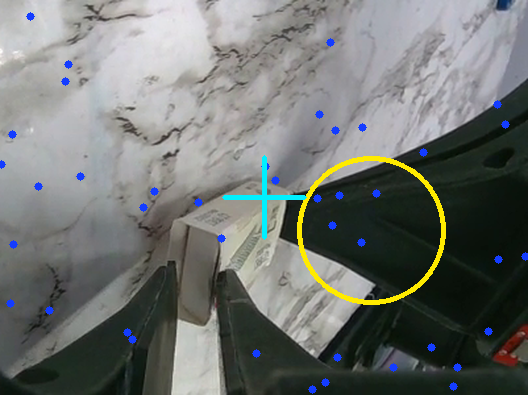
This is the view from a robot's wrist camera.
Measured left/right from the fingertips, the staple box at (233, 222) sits 1.1 centimeters to the right.
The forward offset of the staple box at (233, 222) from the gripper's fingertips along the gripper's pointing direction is 1.8 centimeters.
